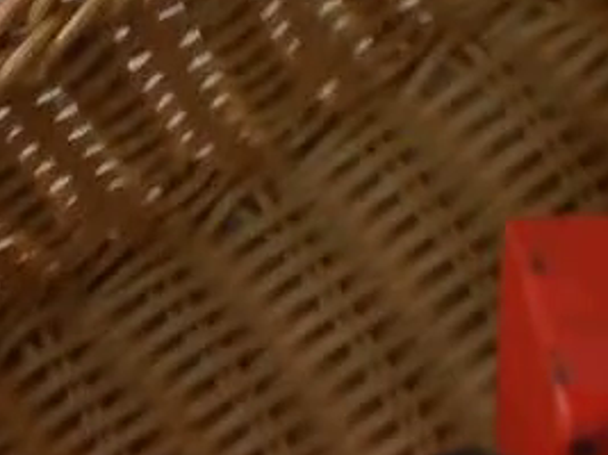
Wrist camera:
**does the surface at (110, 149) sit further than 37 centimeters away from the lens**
Nope

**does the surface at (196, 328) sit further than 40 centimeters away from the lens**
Nope

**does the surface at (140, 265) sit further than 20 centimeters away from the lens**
Yep

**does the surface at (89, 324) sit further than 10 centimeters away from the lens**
Yep

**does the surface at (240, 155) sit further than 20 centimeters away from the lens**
Yep

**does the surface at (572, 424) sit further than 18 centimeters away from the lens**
Nope

